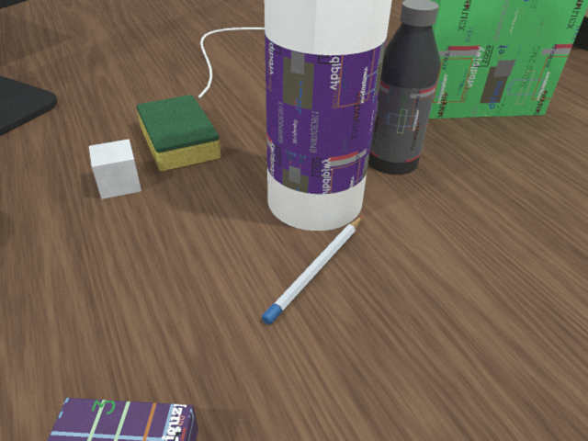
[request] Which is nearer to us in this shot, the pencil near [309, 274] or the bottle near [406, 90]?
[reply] The pencil.
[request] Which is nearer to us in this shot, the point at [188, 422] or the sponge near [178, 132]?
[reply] The point at [188, 422].
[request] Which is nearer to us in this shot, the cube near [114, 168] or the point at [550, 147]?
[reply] The cube near [114, 168].
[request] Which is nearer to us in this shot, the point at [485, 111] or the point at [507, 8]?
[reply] The point at [507, 8].
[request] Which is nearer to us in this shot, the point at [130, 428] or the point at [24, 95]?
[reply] The point at [130, 428].
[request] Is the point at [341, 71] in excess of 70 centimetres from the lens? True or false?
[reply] False.
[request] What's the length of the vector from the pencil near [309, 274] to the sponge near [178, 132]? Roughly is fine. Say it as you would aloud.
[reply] Twenty-one centimetres.
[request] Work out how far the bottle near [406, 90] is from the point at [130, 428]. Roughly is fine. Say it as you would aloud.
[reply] Thirty-four centimetres.
